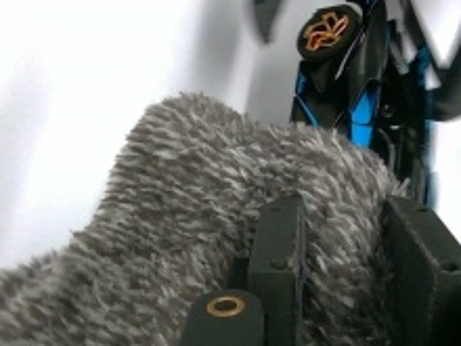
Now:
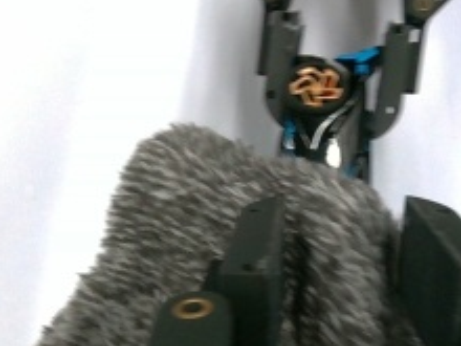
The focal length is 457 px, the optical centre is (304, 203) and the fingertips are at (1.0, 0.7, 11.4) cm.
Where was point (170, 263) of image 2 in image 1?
[171, 223]
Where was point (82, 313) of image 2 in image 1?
[75, 267]
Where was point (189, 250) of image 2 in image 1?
[191, 210]
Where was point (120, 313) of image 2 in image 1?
[115, 272]
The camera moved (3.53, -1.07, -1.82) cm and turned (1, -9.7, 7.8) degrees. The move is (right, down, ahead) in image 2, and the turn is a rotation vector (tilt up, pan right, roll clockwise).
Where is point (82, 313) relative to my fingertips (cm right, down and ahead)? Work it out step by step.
Match in image 1: (75, 267)
Lens distortion: small
With the camera's turn undone = (75, 267) rotated by (-1, 9.7, -7.8) degrees = (175, 294)
Shift in x = 175 − 82 = 93 px
Pixels from centre = 175 − 304 = -129 px
Depth = (focal length × move right − pixels from centre × move ahead) / shift = (457 × 3.53 − (-129) × (-1.82)) / 93 = (1613.21 − 234.78) / 93 = 1378.43 / 93 = 14.8 cm
Right of the camera = (x − centre x) × depth / focal length = (82 − 304) × 14.8 / 457 = -7.2 cm
Down from the camera = (y − centre y) × depth / focal length = (313 − 203) × 14.8 / 457 = 3.6 cm
From the fingertips = (right, down, depth) − fingertips = (-7.2, 3.6, 14.8) − (1.0, 0.7, 11.4) = (-8.2, 2.9, 3.4) cm
Is that point where the fingertips would close? no
